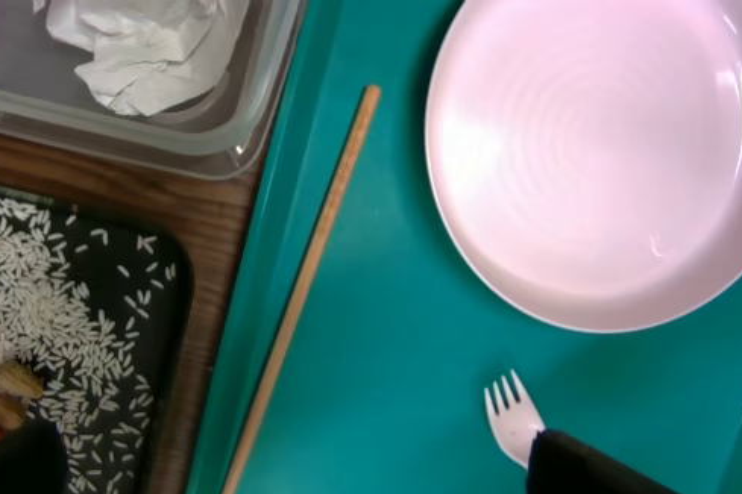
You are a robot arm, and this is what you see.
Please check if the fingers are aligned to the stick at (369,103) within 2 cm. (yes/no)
no
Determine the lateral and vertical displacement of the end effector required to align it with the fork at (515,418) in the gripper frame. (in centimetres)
right 11.0 / down 10.3
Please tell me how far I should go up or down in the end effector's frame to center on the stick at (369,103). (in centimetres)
up 4.3
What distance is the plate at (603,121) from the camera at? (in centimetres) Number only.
23.7
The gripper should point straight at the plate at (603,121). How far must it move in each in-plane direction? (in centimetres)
right 14.8 / up 3.4
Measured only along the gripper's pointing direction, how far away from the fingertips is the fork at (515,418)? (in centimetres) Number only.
12.0
